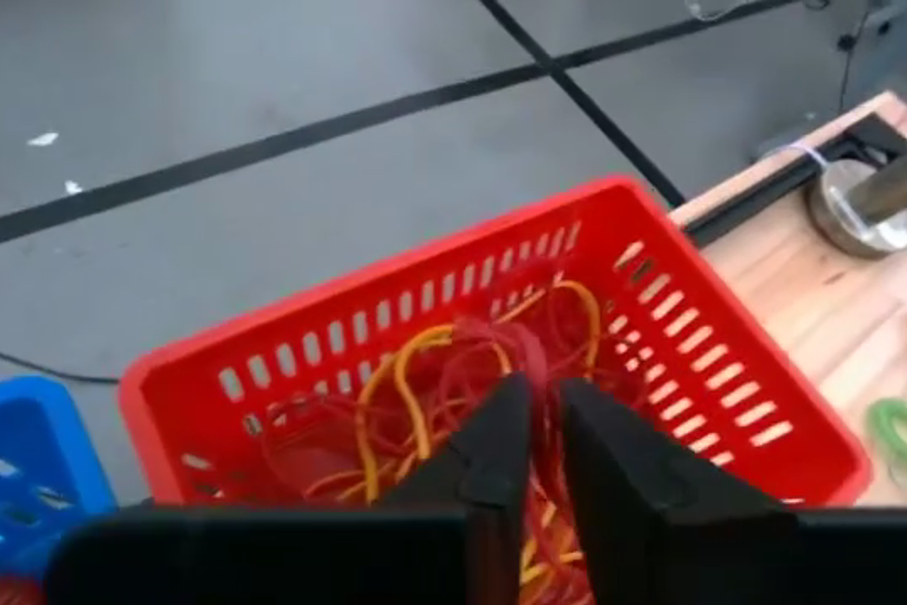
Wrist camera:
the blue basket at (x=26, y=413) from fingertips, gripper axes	left: 0.105 metres, down: 0.002 metres, back: 0.002 metres
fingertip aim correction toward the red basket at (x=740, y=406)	right: 0.065 metres, down: 0.030 metres
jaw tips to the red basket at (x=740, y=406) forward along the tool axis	0.051 metres
